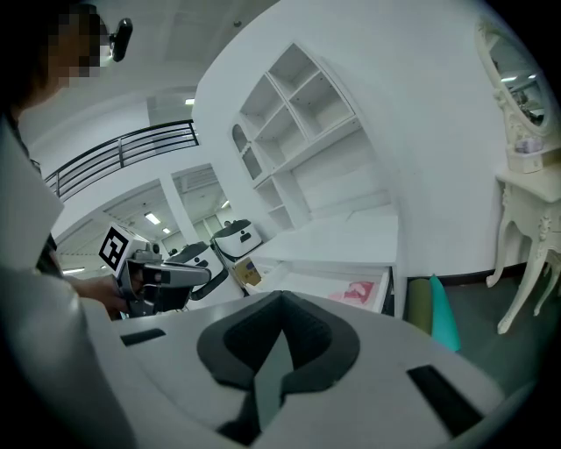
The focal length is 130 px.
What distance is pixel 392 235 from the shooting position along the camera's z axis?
422 mm

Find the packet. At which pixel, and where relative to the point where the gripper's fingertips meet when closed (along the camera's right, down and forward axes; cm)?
[358, 291], offset (27.3, 18.0, 29.2)

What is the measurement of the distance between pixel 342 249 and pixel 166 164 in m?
2.847

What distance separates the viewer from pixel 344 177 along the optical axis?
0.861 meters

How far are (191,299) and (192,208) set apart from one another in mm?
3907

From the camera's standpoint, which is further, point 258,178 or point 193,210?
point 193,210

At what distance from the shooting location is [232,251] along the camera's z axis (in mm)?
1558

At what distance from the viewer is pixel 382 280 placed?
334 millimetres

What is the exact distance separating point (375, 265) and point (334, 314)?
0.405m

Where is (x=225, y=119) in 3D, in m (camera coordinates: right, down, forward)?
(-0.756, -1.413, 1.415)

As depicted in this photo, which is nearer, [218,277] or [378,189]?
[378,189]

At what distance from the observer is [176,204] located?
6.040 ft

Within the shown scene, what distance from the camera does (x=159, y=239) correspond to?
3942mm

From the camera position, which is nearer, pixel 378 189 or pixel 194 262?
pixel 378 189

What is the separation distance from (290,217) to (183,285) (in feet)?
3.064

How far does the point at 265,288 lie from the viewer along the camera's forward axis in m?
0.669

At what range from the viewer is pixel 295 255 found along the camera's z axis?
67.5cm

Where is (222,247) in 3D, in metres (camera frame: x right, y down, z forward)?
(-0.771, 0.292, 1.603)
